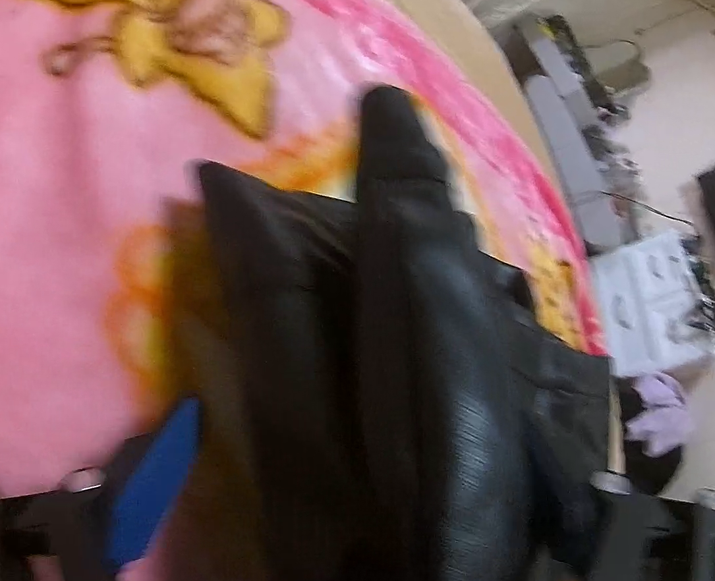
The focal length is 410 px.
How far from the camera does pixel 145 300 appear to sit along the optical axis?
135 mm

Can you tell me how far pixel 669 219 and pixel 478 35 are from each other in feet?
4.236

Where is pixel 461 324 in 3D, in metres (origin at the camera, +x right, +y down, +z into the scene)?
(0.026, 0.008, 0.099)

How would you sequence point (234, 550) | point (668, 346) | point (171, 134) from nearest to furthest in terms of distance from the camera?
point (234, 550)
point (171, 134)
point (668, 346)

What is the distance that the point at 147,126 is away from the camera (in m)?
0.156

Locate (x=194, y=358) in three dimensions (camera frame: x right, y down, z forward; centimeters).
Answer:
(-6.1, 2.5, 14.3)

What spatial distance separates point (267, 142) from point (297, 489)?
17.8 cm

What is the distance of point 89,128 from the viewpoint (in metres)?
0.133

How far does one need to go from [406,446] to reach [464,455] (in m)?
0.014

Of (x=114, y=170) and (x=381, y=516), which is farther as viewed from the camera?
(x=114, y=170)

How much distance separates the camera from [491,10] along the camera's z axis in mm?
2097

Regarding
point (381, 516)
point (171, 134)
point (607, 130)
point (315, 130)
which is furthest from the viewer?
point (607, 130)

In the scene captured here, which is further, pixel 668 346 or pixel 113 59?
pixel 668 346

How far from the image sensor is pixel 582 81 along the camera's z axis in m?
2.073

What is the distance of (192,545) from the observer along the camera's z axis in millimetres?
115

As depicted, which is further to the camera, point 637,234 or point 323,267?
point 637,234

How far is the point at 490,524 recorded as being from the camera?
76 millimetres

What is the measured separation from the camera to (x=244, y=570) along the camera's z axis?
0.124 metres

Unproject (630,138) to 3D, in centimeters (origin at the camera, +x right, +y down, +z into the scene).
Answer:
(159.9, -89.0, 186.0)

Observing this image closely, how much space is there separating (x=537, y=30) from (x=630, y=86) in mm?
717

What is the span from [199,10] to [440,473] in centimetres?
27.1

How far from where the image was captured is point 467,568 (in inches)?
2.73

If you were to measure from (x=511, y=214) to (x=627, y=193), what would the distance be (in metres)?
1.692
